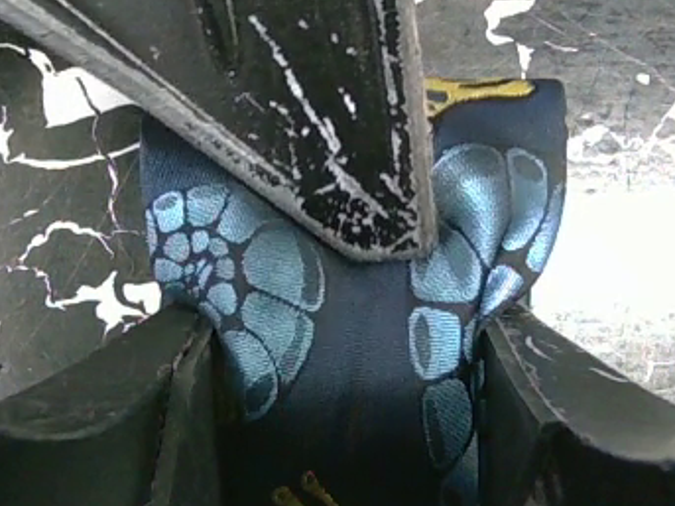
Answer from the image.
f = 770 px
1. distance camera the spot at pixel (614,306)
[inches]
6 inches
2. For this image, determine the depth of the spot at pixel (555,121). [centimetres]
12 centimetres
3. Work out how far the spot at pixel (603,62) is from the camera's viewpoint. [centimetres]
16 centimetres
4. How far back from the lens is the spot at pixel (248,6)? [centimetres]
9 centimetres
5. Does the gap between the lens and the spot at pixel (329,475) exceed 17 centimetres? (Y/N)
N
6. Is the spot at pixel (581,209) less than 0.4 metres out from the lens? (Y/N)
Y
